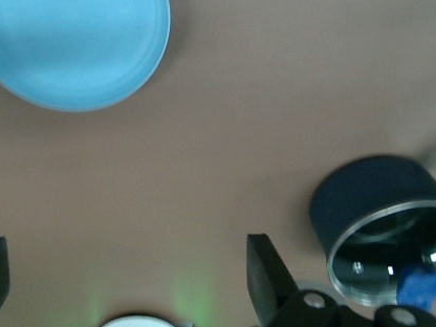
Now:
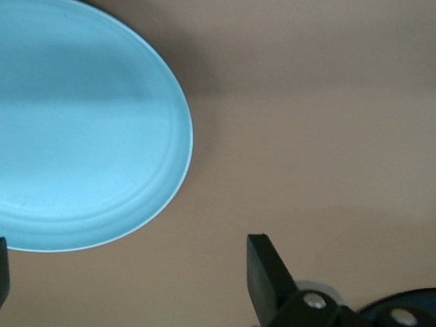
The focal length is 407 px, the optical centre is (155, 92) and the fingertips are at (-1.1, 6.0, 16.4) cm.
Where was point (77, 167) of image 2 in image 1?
[95, 50]
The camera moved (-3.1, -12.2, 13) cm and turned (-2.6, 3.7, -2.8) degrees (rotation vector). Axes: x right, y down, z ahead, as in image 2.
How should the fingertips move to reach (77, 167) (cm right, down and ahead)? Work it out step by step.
Same point in image 1: (95, 50)
Lens distortion: small
Without the rotation = (95, 50) rotated by (2.6, -3.7, 2.8) degrees = (70, 27)
Parallax in y = 27 - 167 = -140 px
Pixels from centre = 27 - 92 = -65 px
Depth = (focal length * move down - pixels from centre * move ahead) / parallax = (407 * (-12.2) - (-65) * 13) / (-140) = (-4965.4 - (-845)) / (-140) = -4120.4 / (-140) = 29.4 cm
Right of the camera = (x - centre x) * depth / focal length = (77 - 155) * 29.4 / 407 = -5.6 cm
Down from the camera = (y - centre y) * depth / focal length = (167 - 92) * 29.4 / 407 = 5.4 cm
From the fingertips = (right, down, depth) - fingertips = (-5.6, 5.4, 29.4) - (-1.1, 6.0, 16.4) = (-4.5, -0.6, 13.0) cm
Between the fingers? no
